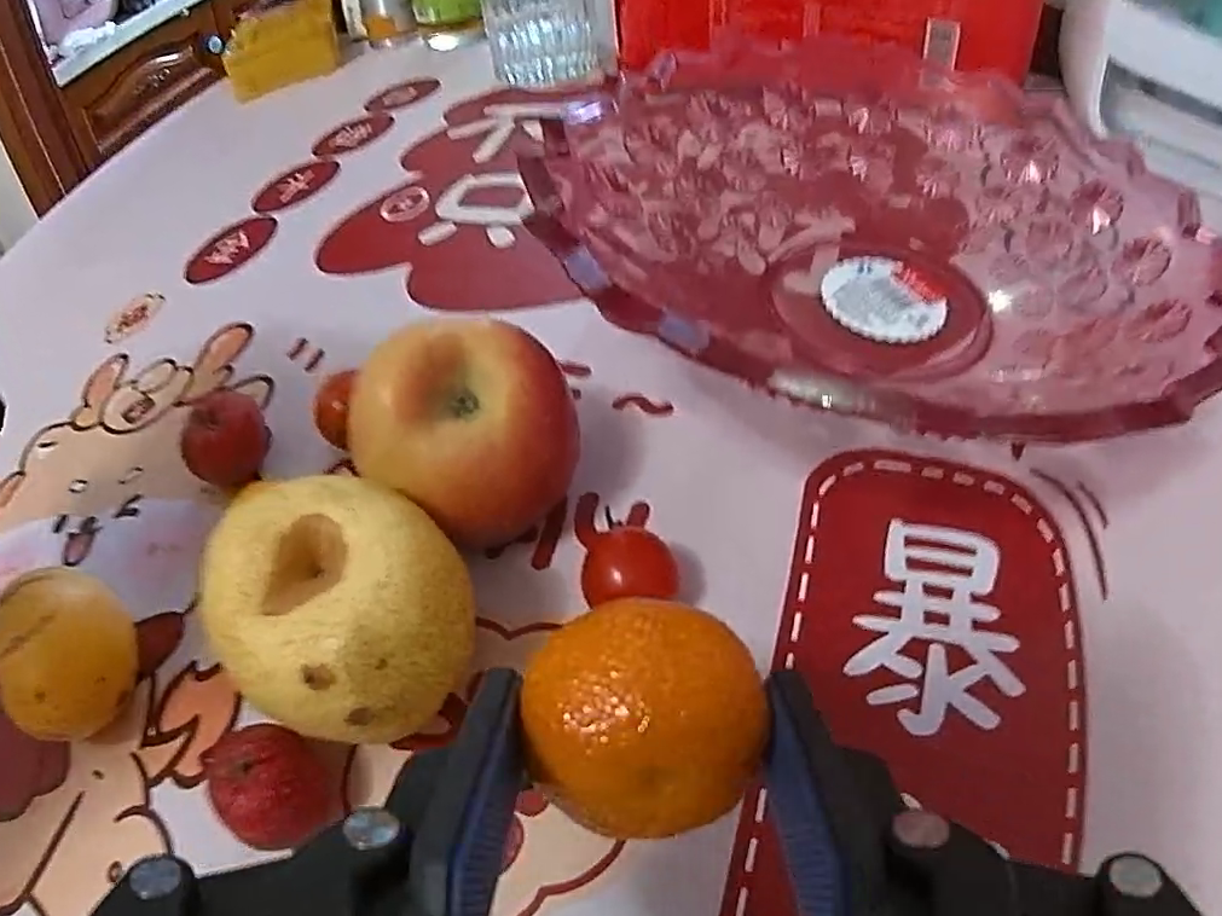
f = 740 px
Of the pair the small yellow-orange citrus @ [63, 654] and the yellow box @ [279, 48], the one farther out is the yellow box.
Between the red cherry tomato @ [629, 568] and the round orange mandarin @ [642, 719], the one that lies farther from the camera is the red cherry tomato.
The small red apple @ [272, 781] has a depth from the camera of 15.7 cm.
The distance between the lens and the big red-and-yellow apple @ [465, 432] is 19.3 cm.
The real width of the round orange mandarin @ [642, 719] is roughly 3.7 cm.
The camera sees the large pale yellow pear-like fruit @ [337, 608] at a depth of 15.3 cm.
